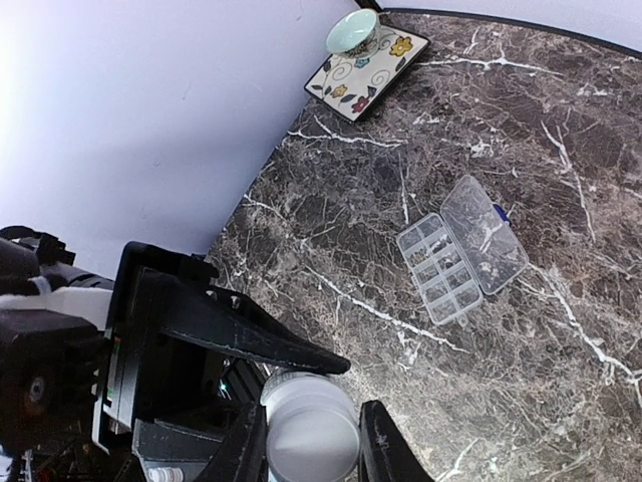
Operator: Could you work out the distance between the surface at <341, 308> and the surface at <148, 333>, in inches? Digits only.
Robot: 14.4
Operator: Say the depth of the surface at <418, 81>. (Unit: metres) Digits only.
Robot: 0.507
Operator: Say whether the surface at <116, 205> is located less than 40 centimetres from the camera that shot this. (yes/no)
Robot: no
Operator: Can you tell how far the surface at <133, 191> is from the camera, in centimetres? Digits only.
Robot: 62.5
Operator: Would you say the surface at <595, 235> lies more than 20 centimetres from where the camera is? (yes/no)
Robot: yes
